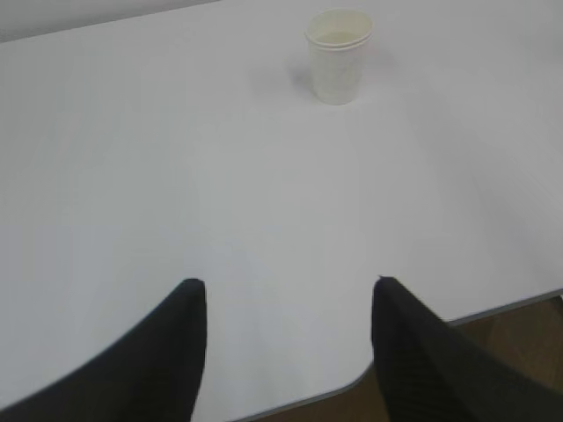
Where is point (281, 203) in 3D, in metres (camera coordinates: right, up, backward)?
(0.000, -0.007, -0.423)

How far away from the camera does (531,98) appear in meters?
0.491

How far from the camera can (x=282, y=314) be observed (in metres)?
0.353

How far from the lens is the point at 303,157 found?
45.9 centimetres

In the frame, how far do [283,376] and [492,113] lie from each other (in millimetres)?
359

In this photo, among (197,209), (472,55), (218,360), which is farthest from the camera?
(472,55)

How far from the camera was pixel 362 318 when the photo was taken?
34.7 cm

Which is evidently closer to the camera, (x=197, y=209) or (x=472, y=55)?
(x=197, y=209)

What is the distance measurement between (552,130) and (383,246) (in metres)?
0.236

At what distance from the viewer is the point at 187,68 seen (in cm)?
56.9

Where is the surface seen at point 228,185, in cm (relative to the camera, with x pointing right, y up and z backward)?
(-5.4, 1.1, -44.1)

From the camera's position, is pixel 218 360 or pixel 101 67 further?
pixel 101 67

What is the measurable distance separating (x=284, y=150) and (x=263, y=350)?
0.702ft

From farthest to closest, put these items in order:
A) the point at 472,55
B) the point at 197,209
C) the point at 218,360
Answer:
the point at 472,55 > the point at 197,209 > the point at 218,360

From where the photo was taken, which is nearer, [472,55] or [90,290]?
[90,290]

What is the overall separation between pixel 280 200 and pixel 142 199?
0.140 m

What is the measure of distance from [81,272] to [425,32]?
0.508 m

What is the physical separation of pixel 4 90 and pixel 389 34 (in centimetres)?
50.9

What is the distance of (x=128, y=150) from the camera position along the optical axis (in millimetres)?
481

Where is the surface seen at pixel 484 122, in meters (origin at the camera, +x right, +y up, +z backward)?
(0.220, 0.080, -0.473)

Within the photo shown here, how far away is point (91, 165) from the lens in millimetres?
470

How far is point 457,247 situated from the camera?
38.2 cm

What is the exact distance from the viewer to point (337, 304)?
1.167 ft
